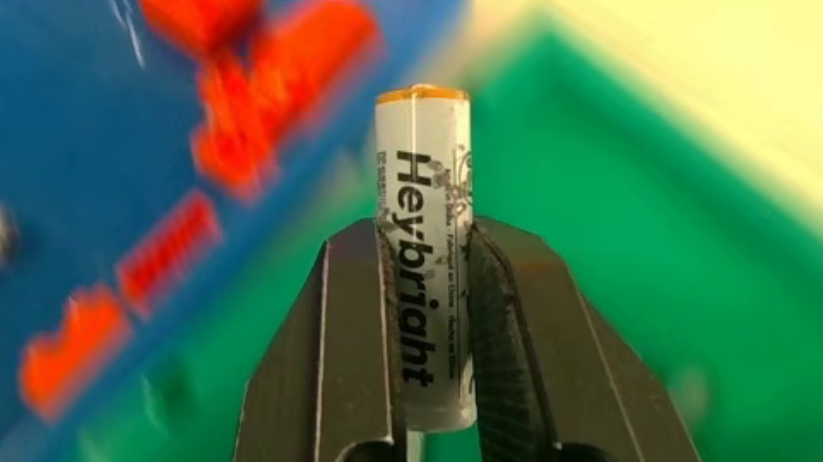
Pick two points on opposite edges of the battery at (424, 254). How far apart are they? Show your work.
Real size ~ 4.6 cm
Edges: (422, 86), (428, 430)
Size in pixels = sqrt((428 - 422)**2 + (430 - 86)**2) = 344 px
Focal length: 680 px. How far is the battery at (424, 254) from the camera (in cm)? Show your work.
Distance from the camera = focal length * real size / size in pixels = 680 * 4.6 / 344 = 9.1 cm
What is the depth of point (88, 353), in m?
0.162
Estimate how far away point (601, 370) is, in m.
0.063
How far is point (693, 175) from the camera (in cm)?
16.9
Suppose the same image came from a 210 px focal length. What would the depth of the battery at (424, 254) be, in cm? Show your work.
Distance from the camera = focal length * real size / size in pixels = 210 * 4.6 / 344 = 2.8 cm
